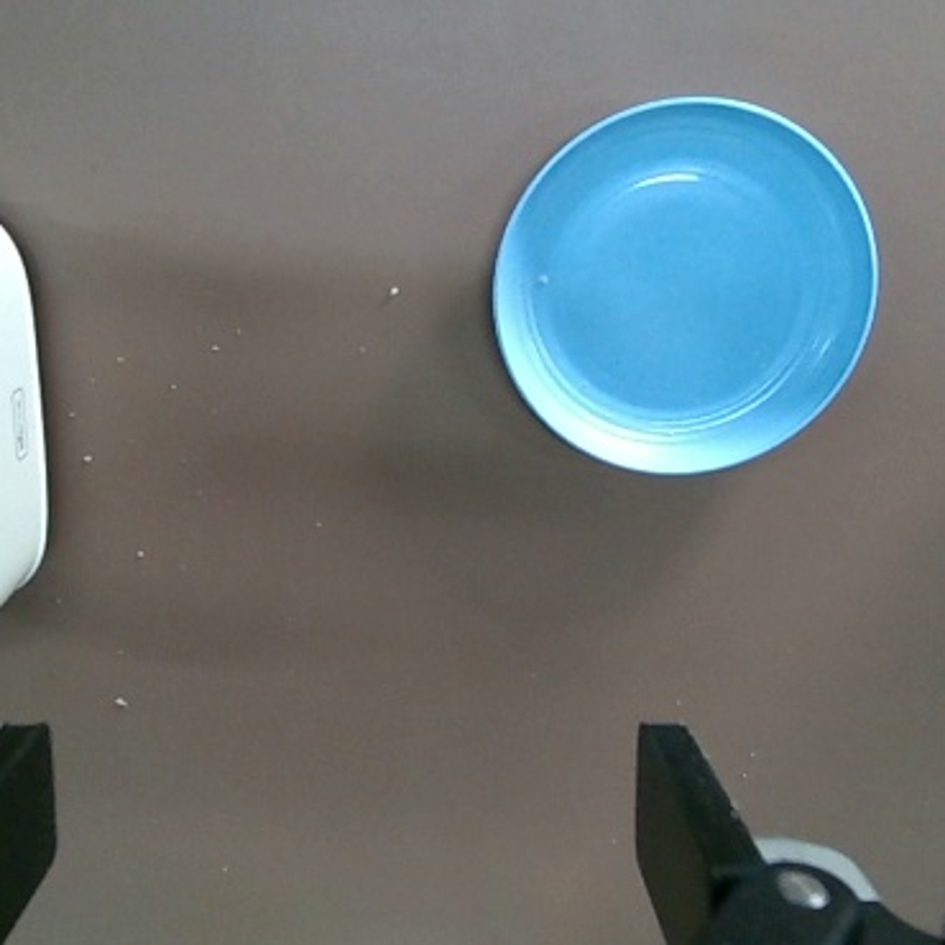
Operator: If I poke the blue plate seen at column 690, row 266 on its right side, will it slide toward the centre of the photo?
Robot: Yes.
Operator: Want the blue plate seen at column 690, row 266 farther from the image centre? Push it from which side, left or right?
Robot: Left.
